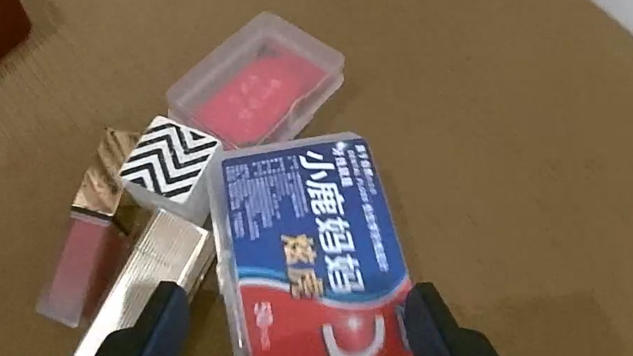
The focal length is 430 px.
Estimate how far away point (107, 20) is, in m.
0.213
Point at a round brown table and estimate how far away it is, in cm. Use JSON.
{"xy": [585, 123], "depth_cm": 19.1}
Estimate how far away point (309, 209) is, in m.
0.128
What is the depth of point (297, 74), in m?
0.178
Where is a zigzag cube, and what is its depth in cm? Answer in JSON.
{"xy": [170, 166], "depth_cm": 13.8}
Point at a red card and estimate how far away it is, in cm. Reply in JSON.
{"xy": [261, 89], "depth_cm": 17.4}
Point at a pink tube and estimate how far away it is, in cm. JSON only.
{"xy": [84, 242], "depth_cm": 13.8}
